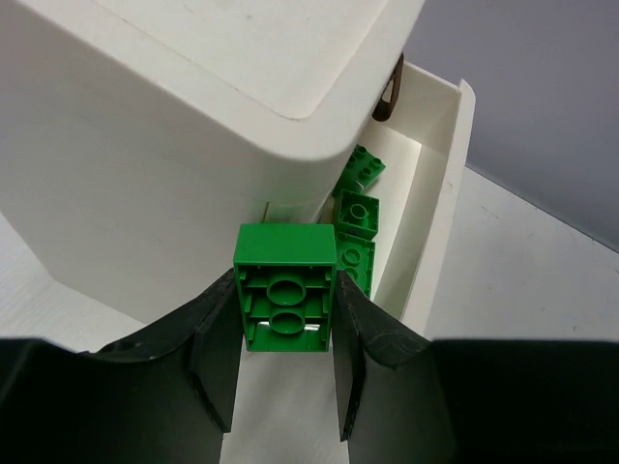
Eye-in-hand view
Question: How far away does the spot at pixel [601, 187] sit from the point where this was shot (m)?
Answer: 0.50

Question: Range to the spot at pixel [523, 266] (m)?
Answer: 0.44

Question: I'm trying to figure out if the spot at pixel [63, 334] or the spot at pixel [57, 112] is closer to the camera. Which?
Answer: spot at pixel [57, 112]

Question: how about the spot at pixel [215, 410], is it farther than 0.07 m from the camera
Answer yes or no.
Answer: yes

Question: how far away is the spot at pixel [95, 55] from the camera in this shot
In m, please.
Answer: 0.11

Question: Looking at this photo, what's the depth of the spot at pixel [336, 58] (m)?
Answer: 0.15

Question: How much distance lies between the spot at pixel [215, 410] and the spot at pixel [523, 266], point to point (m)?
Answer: 0.44

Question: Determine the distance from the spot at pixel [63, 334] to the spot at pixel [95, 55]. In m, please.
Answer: 0.26

